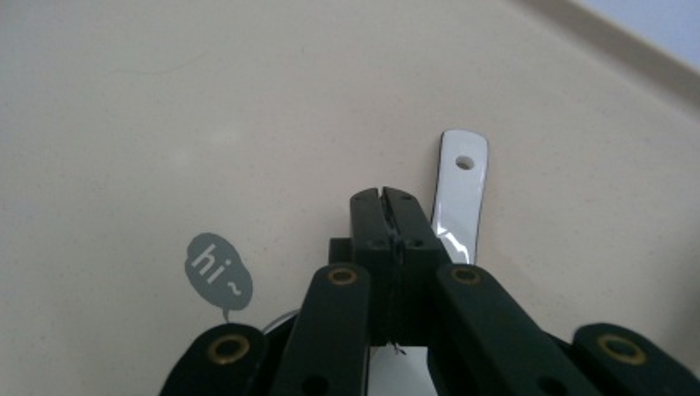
Quick one: depth of the point at x=268, y=28 (inches)?
6.8 inches
What distance separates the point at x=489, y=235 from the camera (inches)?
4.9 inches
How far does the point at x=375, y=231 lie from the point of view of this shot (inches)?
3.3 inches
How much more depth does the point at x=73, y=117 have than the point at x=192, y=311 (inches)?
1.5 inches
For this image, is the camera closer to the point at x=329, y=220 or not, when compared with the point at x=461, y=23? (yes/no)
yes
how far apart the point at x=268, y=28 and the point at x=375, y=231
Report lengths in inches.
5.3 inches
